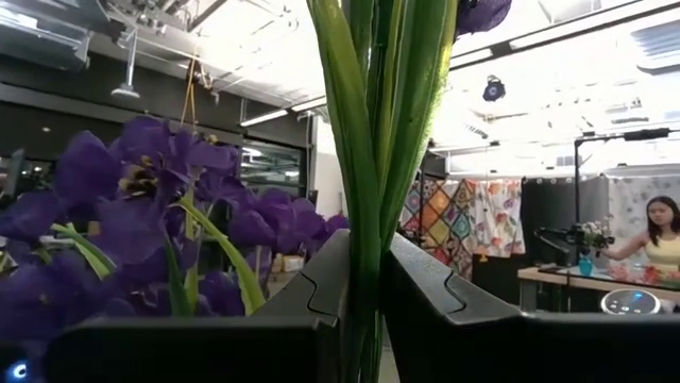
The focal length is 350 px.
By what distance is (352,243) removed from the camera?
0.091 meters

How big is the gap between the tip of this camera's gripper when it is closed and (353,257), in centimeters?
2.0

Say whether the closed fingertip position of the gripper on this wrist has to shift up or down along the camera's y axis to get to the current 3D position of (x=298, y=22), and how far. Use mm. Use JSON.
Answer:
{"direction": "up", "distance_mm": 1663}

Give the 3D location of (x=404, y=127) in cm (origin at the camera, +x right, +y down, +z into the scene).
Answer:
(1.7, -1.5, 8.6)

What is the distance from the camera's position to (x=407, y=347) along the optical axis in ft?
0.252

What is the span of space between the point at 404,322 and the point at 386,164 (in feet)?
0.124

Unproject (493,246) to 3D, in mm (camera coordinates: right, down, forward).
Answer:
(2007, 736, 4415)

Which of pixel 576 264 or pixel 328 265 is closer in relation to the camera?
pixel 328 265

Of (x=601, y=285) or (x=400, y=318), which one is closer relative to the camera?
(x=400, y=318)

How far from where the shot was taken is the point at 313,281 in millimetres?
70

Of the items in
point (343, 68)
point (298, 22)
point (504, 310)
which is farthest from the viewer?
point (298, 22)

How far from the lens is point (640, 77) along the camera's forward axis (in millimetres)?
3642

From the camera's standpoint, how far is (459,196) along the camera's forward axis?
482.2 cm

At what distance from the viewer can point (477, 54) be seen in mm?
2470

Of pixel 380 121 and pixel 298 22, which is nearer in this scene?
pixel 380 121

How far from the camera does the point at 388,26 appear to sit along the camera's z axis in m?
0.084

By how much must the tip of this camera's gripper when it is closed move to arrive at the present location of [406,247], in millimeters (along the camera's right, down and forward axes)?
(7, -3, -19)

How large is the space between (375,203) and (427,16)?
46 mm

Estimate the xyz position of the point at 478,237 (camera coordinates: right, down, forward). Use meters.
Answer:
(1.866, 0.644, 4.545)

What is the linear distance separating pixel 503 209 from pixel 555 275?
2.282 metres

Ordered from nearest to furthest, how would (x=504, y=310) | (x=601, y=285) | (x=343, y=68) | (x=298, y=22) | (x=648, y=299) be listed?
(x=504, y=310)
(x=343, y=68)
(x=648, y=299)
(x=601, y=285)
(x=298, y=22)

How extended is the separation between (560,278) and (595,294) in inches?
9.93

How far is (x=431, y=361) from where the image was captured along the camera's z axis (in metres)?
0.063

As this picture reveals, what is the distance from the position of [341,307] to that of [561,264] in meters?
3.031

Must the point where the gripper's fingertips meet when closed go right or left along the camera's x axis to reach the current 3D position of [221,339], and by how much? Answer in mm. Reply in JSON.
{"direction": "left", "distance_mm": 22}

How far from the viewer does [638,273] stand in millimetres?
2149

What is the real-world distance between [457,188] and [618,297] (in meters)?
4.106
